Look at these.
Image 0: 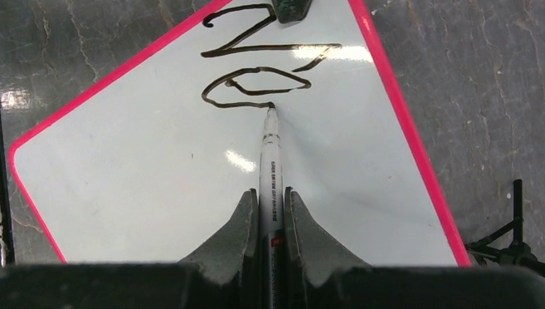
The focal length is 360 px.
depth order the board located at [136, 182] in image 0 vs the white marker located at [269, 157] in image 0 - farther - the board
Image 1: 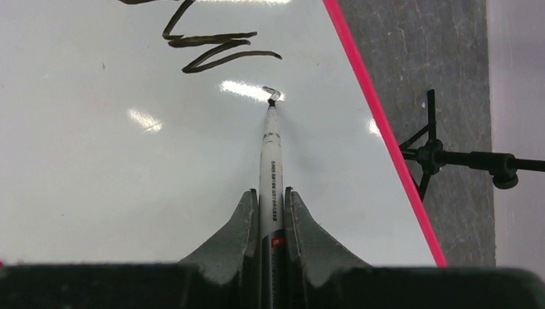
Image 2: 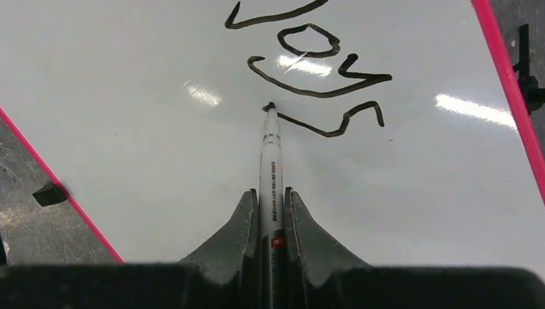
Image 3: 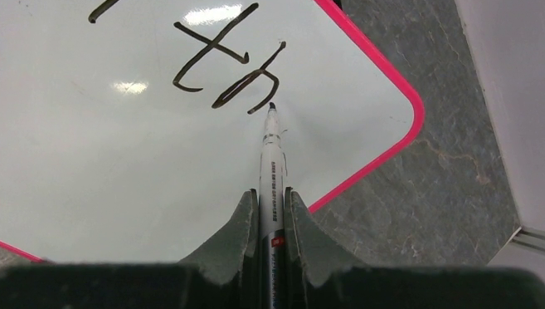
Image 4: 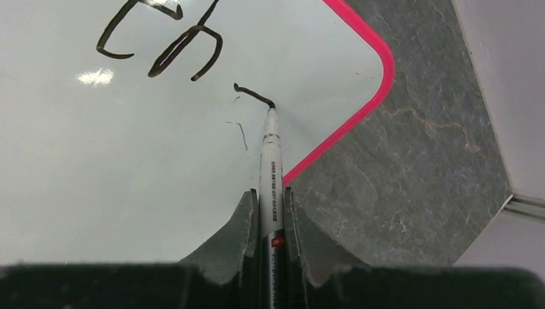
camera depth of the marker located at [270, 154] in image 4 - 0.160 m
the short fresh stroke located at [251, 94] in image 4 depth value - 0.184 m
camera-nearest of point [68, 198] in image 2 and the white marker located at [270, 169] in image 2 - the white marker located at [270, 169] in image 2
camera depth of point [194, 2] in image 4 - 0.155 m
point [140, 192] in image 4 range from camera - 0.224 m
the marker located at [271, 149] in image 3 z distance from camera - 0.160 m
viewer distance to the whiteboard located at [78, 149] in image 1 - 0.218 m
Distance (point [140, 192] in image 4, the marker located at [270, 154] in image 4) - 0.106 m
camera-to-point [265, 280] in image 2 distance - 0.102 m
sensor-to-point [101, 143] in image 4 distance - 0.200 m
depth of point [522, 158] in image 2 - 0.170 m
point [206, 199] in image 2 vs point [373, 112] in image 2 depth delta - 0.058 m
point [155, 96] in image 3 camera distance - 0.204 m
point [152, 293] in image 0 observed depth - 0.035 m
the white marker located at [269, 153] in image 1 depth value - 0.160 m
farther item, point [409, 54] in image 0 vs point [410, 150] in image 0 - point [409, 54] in image 0
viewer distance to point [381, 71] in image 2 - 0.169 m
